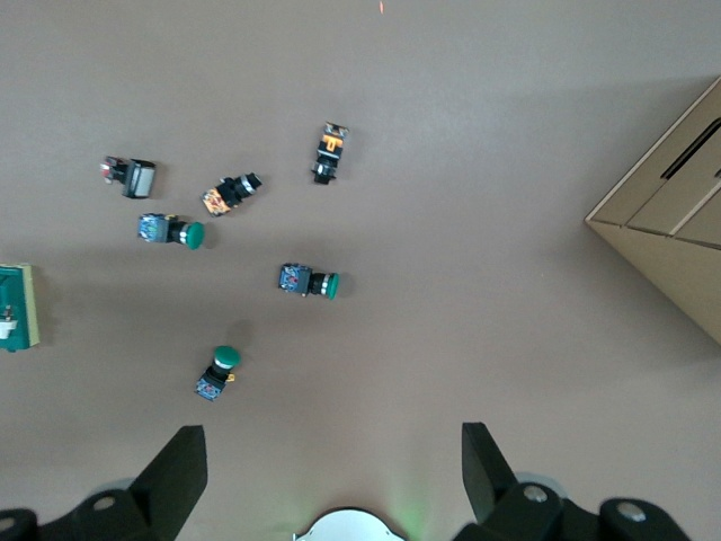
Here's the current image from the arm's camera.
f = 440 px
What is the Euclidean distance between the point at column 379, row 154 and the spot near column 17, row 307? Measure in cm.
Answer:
~54.6 cm
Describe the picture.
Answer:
Six small electronic or mechanical parts, some with green caps, lie scattered on a grey surface between a beige box-like object and a green part at the edges, with dark gripper fingers at the bottom.
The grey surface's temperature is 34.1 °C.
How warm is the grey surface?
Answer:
34.1 °C
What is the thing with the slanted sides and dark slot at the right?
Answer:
It is a beige, box-like object with panels and a dark slot, partly out of view.
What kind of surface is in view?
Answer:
A plain, smooth grey surface.
